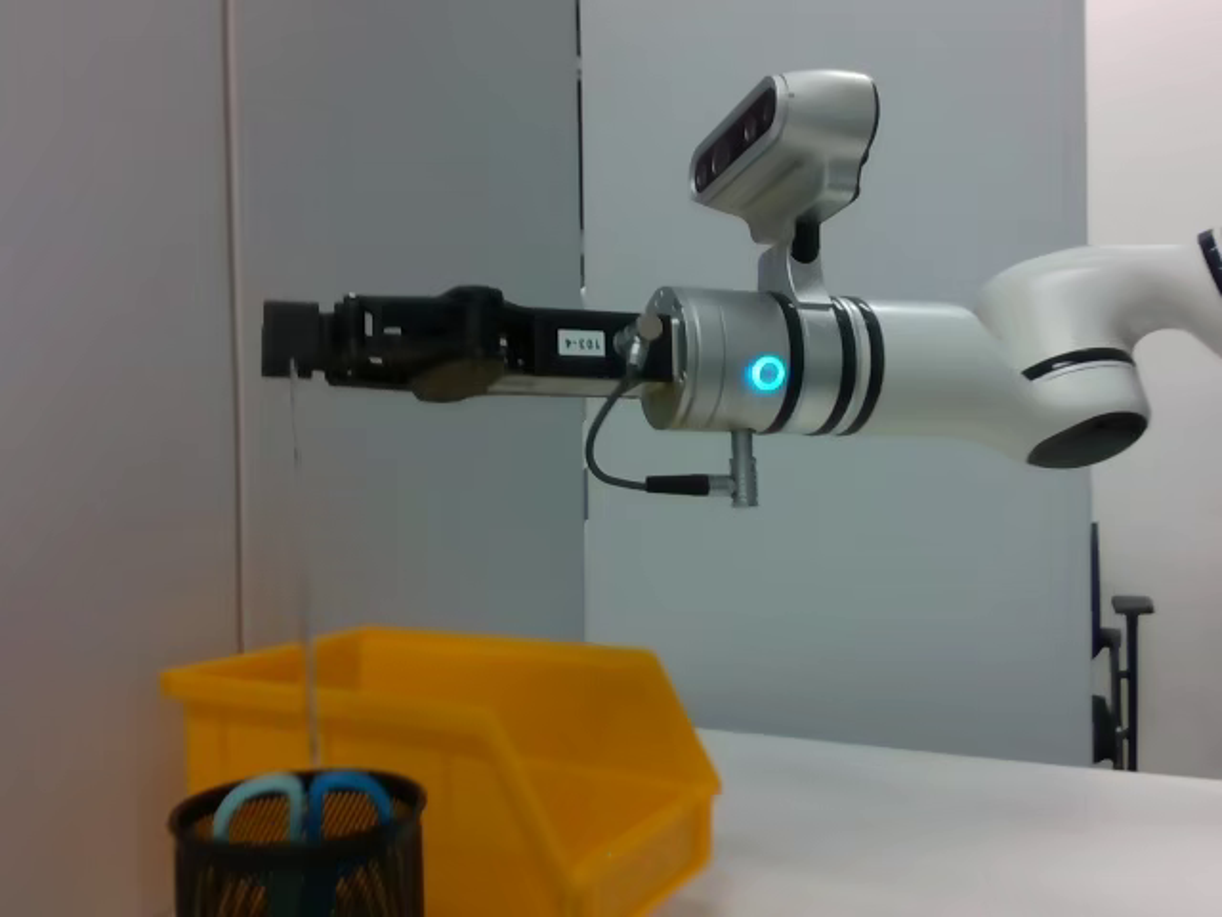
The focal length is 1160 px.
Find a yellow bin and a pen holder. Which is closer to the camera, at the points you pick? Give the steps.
Yellow bin: pixel (558, 759), depth ≈ 58.2 cm
Pen holder: pixel (363, 870), depth ≈ 36.2 cm
Compare the depths: 36.2 < 58.2
Closer: pen holder
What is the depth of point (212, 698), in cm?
51.8
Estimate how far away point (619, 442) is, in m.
0.975
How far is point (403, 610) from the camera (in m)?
0.737
